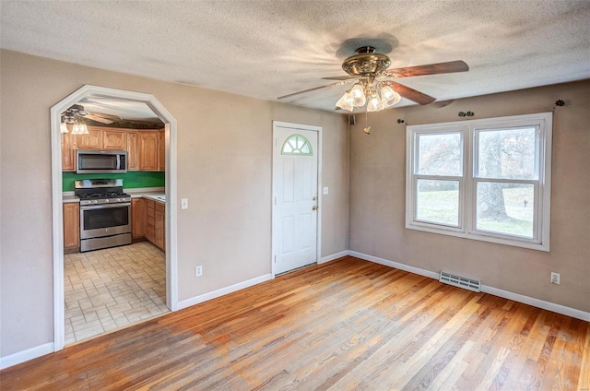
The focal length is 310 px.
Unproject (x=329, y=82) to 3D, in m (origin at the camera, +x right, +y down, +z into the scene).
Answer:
(0.35, -1.16, 3.17)

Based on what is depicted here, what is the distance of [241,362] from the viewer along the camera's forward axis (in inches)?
95.3

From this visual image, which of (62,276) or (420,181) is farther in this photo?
(420,181)

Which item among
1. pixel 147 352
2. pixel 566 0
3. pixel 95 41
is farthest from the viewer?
pixel 147 352

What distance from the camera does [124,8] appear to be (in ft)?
5.44

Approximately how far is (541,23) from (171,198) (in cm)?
321

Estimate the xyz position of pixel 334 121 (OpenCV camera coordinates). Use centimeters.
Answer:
(62, -117, 488)

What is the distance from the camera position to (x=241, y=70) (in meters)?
2.71

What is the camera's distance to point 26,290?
96.4 inches

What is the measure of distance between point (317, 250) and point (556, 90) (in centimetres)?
346

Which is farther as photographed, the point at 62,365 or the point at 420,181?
the point at 420,181

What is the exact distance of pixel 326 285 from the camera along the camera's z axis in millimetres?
3979

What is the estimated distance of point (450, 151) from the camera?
4.04m

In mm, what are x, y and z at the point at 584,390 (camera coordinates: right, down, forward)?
(2001, 1346, 2135)

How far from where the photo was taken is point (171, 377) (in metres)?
2.24

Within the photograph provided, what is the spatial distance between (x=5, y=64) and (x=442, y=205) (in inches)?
183

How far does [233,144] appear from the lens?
3670 millimetres

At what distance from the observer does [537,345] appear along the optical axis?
266 centimetres

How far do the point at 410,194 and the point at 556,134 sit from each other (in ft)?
5.62

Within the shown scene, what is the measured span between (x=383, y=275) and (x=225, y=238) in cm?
225

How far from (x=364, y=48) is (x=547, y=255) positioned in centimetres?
303

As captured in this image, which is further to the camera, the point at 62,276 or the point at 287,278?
the point at 287,278

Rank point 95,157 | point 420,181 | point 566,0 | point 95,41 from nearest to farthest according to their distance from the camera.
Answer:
point 566,0
point 95,41
point 420,181
point 95,157
